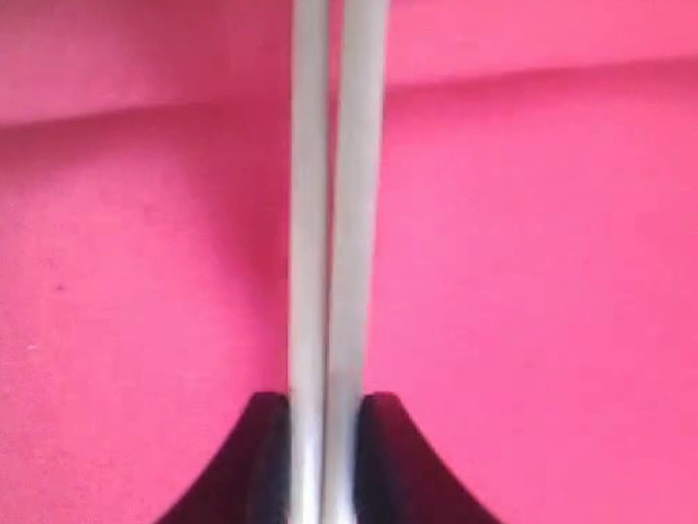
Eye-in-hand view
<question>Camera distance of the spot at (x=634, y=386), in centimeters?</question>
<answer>15.8 cm.</answer>
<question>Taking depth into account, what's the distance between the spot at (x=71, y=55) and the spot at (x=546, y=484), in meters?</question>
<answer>0.136 m.</answer>
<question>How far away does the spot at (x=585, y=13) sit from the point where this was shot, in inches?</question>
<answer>4.9 in.</answer>
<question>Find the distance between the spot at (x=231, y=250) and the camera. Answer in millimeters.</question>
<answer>131 mm.</answer>
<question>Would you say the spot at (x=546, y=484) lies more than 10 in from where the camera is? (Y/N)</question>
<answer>N.</answer>
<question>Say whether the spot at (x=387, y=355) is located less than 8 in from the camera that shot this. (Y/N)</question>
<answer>Y.</answer>
